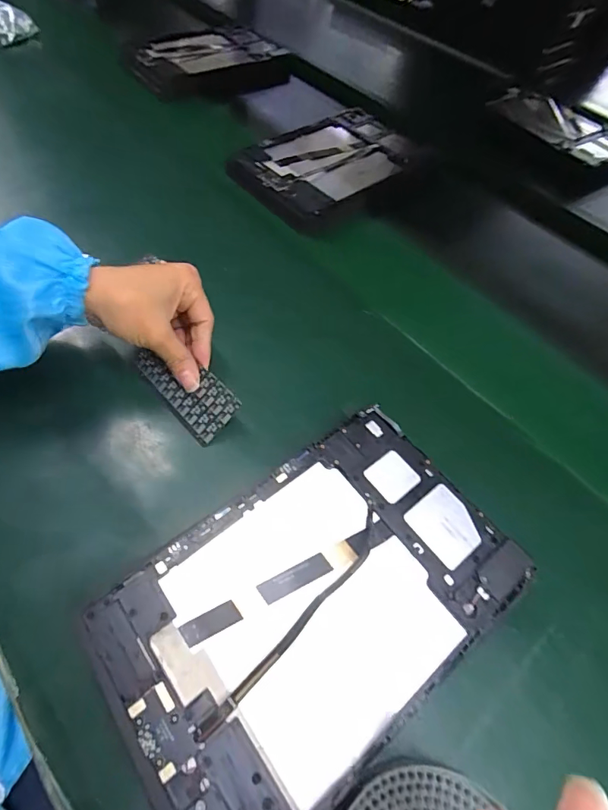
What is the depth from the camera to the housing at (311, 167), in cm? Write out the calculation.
Edges: (252, 195), (402, 136)
Real size across the line of sight: about 20.7 cm
Size in the image = sqrt((402 - 252)^2 + (195 - 136)^2) = 161 px
Focal length: about 440 px
Distance = focal length * real size / size in the image = 440 * 20.7 / 161 = 56.6 cm
